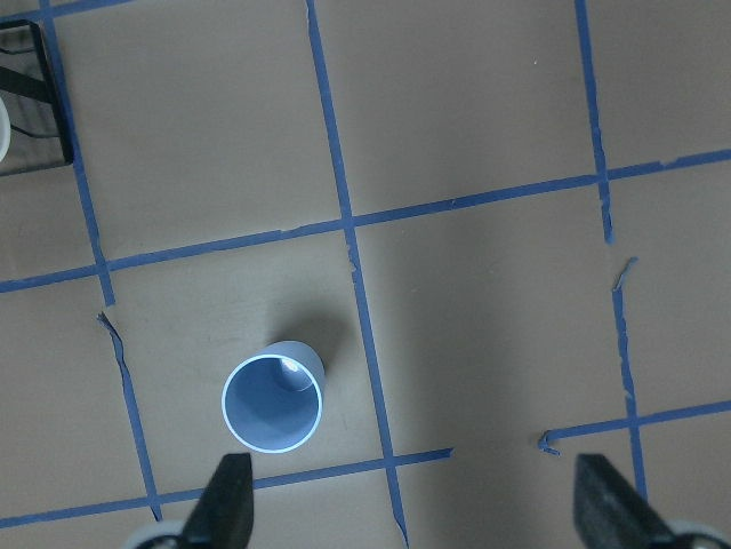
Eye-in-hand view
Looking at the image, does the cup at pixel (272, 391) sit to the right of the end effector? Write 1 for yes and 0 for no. 0
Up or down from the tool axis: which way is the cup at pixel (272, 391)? down
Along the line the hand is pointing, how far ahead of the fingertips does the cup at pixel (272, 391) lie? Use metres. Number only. 0.335
